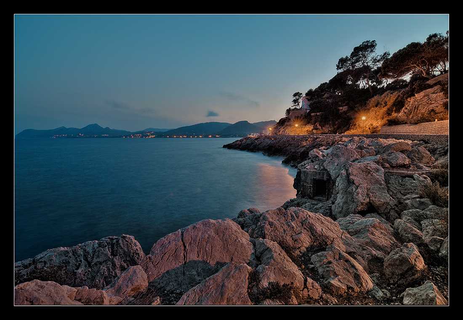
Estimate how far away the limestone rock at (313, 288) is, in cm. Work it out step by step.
Endpoints: (308, 277), (308, 299)
Actual size ≈ 27.3 cm
Apparent size = 299 − 277 = 22 px
Focal length ≈ 180 px
Depth = focal length × actual size ÷ apparent size = 180 × 27.3 ÷ 22 = 223.4 cm
